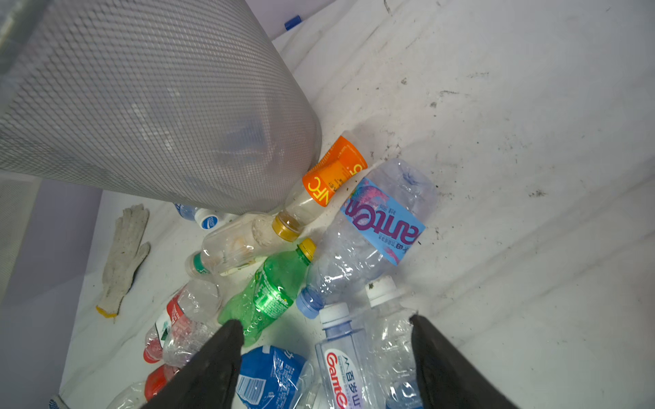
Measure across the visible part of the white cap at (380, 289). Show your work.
Real size ≈ 3.0 cm
Edges: (367, 296), (394, 284)
Apparent size = √((394 - 367)² + (296 - 284)²) = 30 px
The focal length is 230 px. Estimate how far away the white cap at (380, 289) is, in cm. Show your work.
Depth = focal length · real size / apparent size = 230 · 3.0 / 30 = 23.0 cm
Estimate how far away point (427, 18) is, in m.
0.331
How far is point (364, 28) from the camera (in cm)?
37.8
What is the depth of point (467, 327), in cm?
22.4
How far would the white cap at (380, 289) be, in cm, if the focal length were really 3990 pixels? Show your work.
Depth = focal length · real size / apparent size = 3990 · 3.0 / 30 = 399.0 cm
